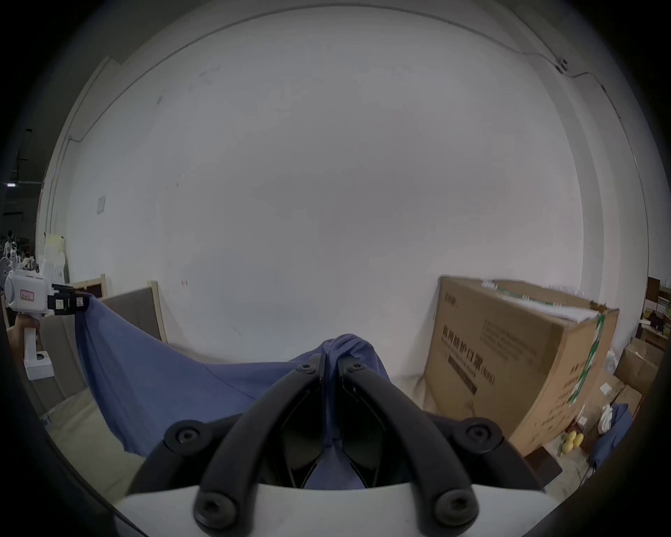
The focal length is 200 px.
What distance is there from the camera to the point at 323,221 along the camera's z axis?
781 millimetres

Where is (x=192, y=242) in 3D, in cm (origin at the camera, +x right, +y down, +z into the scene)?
(-71.6, -13.4, 81.9)

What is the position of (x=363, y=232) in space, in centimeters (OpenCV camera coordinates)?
(11.3, -14.6, 77.8)

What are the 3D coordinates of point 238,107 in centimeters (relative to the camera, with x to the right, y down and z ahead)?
(-51.4, -85.3, 73.3)

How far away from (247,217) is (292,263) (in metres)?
0.288

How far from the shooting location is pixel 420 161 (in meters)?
0.728

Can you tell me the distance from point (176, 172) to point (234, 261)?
2.173 ft

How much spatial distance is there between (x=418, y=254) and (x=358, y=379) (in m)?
0.783

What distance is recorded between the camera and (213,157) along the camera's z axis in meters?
0.768

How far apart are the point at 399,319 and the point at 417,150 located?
74.8 cm

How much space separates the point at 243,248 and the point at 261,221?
0.147 meters

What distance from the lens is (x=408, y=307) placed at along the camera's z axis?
0.804 metres

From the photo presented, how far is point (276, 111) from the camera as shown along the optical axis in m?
0.732

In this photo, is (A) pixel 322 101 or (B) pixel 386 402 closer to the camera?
(B) pixel 386 402

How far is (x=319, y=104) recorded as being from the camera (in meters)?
0.720

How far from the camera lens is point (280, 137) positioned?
0.747 metres

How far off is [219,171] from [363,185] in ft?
2.242

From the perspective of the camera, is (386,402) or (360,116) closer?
(386,402)

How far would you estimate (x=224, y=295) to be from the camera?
0.839 meters

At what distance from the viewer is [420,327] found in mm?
813
